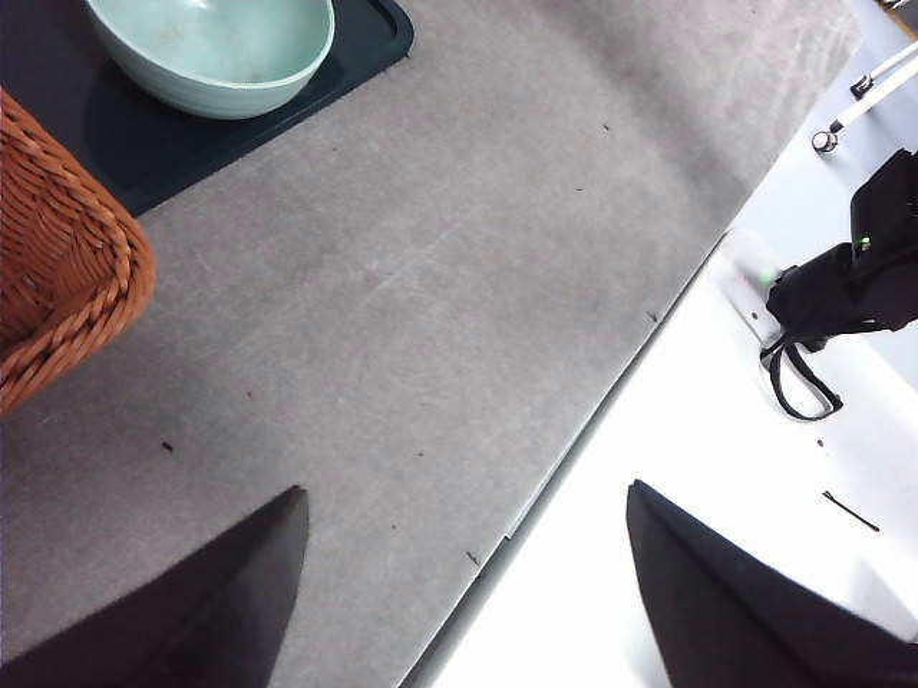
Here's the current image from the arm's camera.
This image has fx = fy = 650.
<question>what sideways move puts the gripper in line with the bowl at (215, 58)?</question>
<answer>Just about 14.6 cm left.</answer>
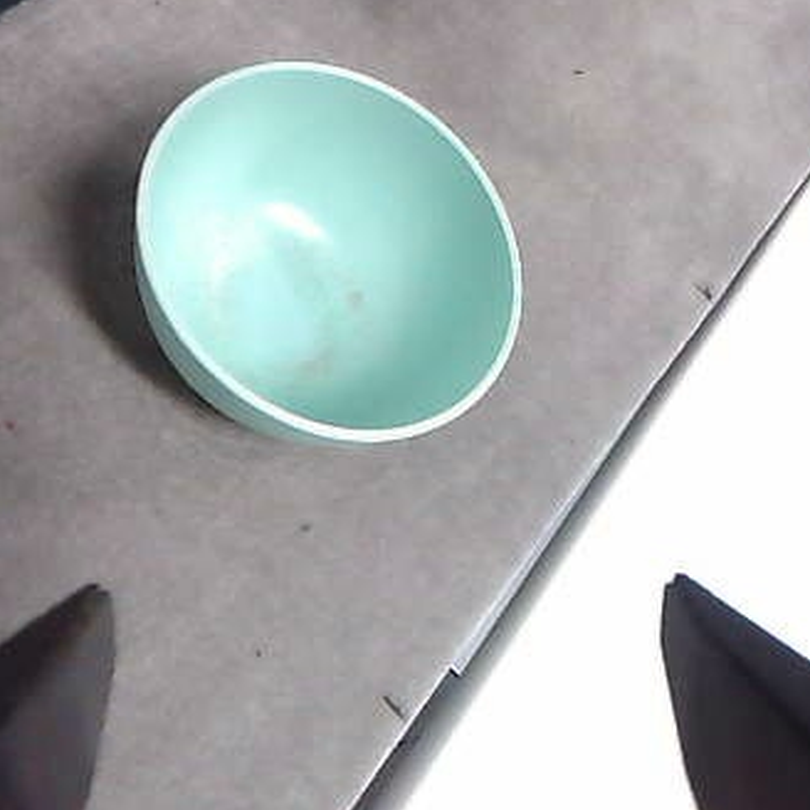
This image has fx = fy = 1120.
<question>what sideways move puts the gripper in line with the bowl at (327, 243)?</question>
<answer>Just about 2.3 cm left.</answer>
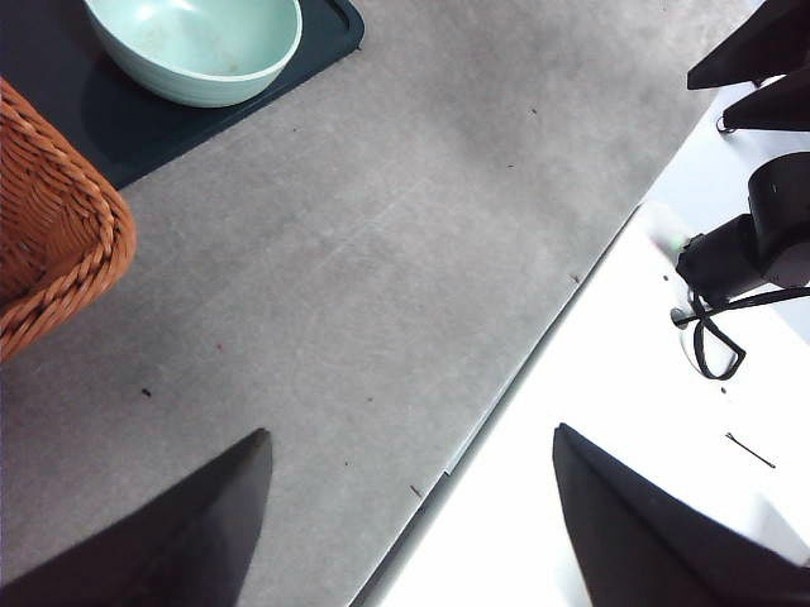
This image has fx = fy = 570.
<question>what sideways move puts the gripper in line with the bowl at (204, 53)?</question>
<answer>Just about 13.9 cm left.</answer>
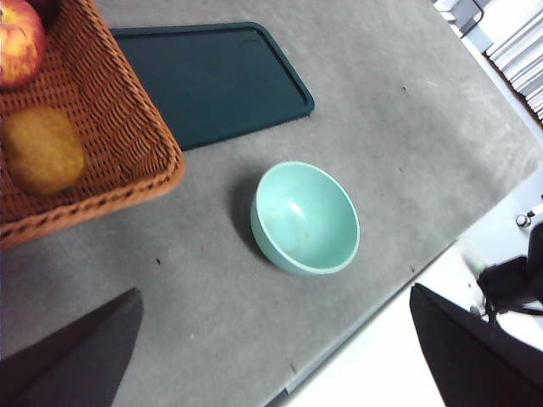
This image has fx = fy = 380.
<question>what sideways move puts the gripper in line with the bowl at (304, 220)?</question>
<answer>Just about 2.8 cm right.</answer>
